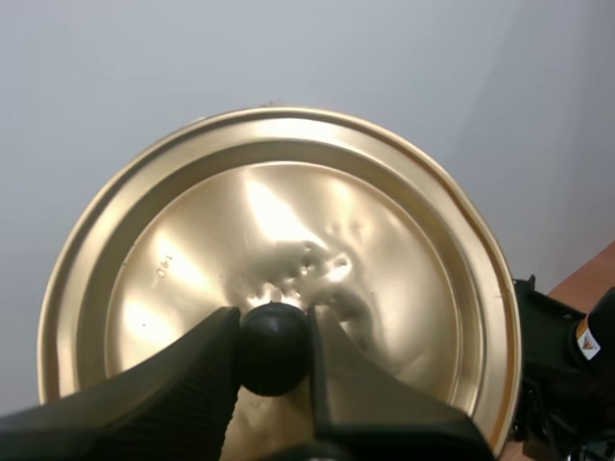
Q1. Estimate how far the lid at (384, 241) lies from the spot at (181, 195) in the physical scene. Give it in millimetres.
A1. around 82 mm

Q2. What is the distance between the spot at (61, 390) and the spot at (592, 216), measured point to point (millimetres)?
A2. around 828 mm

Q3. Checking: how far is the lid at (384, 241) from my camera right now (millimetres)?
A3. around 145 mm

